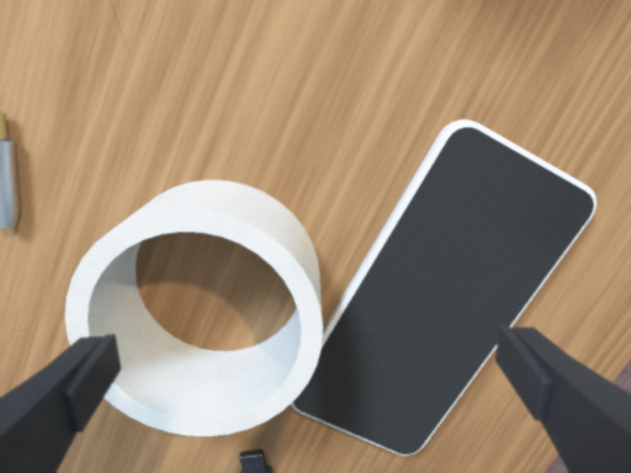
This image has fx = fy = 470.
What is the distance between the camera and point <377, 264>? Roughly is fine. 202 mm
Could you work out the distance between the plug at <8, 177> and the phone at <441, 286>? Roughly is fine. 187 mm
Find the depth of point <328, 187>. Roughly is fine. 200 mm
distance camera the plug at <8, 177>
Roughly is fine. 188 mm
